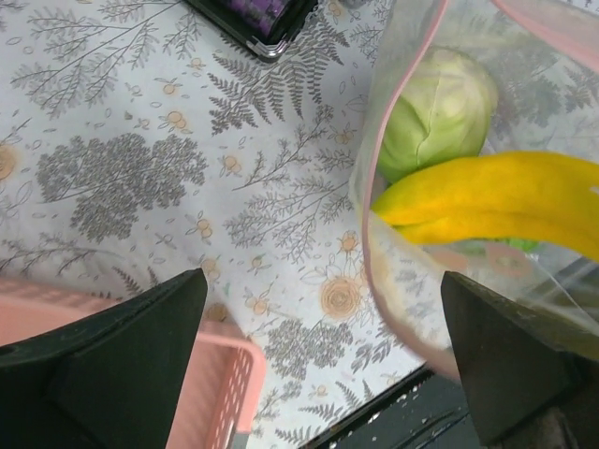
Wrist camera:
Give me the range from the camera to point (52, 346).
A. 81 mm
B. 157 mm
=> A
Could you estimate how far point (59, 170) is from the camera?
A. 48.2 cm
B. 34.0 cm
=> B
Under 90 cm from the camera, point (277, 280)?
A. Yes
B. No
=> A
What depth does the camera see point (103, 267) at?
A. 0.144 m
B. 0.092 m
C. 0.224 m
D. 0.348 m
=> D
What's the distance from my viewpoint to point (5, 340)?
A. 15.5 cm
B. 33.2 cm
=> B
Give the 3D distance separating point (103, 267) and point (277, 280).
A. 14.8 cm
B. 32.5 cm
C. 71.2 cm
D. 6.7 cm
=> A
